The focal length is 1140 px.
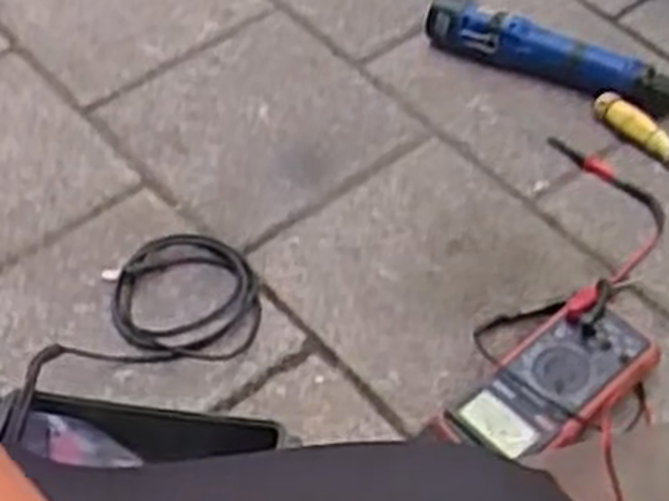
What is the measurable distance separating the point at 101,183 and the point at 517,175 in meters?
0.39

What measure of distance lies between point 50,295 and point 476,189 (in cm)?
39.9

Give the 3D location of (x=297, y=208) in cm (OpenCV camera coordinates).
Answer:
(-3.4, -3.8, 106.0)

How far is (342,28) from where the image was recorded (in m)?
1.20

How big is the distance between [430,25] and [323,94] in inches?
5.19

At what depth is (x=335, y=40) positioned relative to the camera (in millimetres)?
1200

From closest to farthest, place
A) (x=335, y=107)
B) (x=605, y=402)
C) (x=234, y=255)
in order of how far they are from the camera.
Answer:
1. (x=605, y=402)
2. (x=234, y=255)
3. (x=335, y=107)

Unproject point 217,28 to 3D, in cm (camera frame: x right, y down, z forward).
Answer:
(-12.4, -23.6, 123.4)

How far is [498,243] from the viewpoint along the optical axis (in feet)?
3.37

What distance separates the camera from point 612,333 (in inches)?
36.23

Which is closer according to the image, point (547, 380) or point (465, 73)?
point (547, 380)

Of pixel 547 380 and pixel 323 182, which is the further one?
pixel 323 182

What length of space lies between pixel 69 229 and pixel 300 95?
0.27m

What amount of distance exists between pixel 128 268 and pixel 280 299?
140 mm

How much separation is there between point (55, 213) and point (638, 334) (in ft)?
1.78

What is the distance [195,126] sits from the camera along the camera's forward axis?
1.12m

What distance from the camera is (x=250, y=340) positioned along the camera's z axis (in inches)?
38.34

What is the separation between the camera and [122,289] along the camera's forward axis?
1.01 metres

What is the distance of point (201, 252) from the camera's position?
102.5 cm

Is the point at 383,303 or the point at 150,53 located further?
the point at 150,53

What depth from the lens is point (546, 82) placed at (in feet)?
3.76

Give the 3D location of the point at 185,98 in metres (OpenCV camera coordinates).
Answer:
(-0.149, -0.151, 1.155)

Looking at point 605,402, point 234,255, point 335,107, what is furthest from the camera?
point 335,107
